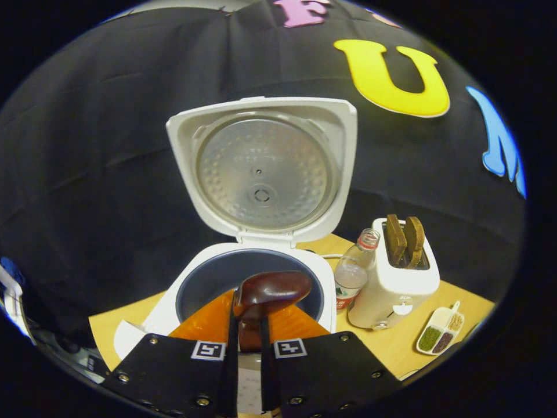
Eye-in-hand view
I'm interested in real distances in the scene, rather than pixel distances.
What's the as-the-crow-flies distance from the spot at (257, 188) to the spot at (212, 147)?
8.4 centimeters
Tell me how far into the scene the spot at (257, 188) sits, measured from the camera.
24.4 centimeters
Need to know the nearer one: the spot at (306, 108) or the spot at (257, 183).
the spot at (306, 108)
The spot at (378, 283) further away than the spot at (240, 94)?
no
Find the distance between the spot at (212, 147) and the camera.
21.1 centimeters
Q: distance between the spot at (306, 108) and the spot at (227, 265)?
25.8 centimeters
Range to the spot at (227, 265)?
26.6 centimeters
